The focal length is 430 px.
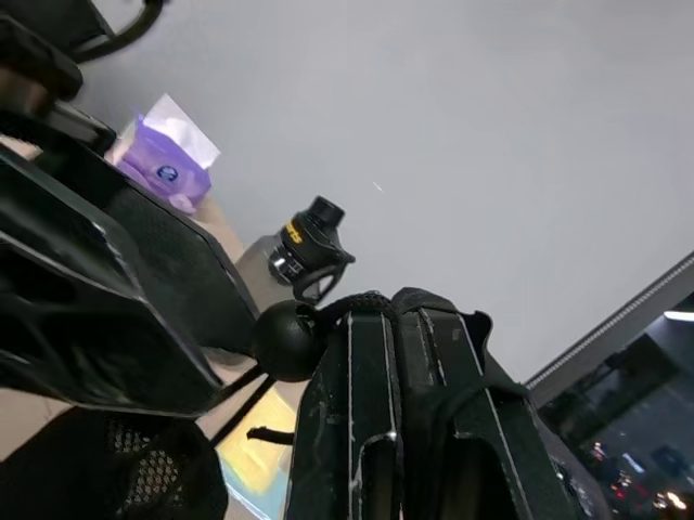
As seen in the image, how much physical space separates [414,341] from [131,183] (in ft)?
0.295

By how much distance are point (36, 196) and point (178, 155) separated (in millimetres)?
577

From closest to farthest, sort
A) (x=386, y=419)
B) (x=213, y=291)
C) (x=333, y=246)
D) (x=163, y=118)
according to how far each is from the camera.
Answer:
(x=386, y=419) → (x=213, y=291) → (x=333, y=246) → (x=163, y=118)

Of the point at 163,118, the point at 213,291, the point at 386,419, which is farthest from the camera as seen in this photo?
the point at 163,118

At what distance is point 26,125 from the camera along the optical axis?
0.315 ft

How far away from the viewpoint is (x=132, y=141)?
561 mm

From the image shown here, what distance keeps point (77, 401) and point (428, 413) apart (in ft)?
0.197

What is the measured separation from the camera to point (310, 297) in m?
0.425

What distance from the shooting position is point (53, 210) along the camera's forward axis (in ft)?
0.227

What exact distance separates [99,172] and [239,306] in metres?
0.051

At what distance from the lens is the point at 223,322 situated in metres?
0.110

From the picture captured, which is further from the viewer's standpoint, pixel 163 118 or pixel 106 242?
pixel 163 118

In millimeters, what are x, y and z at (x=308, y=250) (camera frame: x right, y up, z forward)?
(-33, 11, 414)

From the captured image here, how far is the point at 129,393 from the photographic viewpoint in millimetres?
71

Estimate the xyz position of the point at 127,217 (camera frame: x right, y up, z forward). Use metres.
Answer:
(-0.059, 0.012, 0.116)

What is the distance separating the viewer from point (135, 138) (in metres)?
0.562

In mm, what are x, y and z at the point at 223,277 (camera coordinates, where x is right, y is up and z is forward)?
(-31, -4, 112)

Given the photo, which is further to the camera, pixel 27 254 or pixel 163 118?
pixel 163 118

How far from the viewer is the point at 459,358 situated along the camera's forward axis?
2.82 inches

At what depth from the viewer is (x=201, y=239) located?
0.115 metres

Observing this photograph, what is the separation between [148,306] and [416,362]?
0.045 m

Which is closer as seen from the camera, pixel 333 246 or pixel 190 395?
pixel 190 395

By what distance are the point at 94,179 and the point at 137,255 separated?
0.052 metres
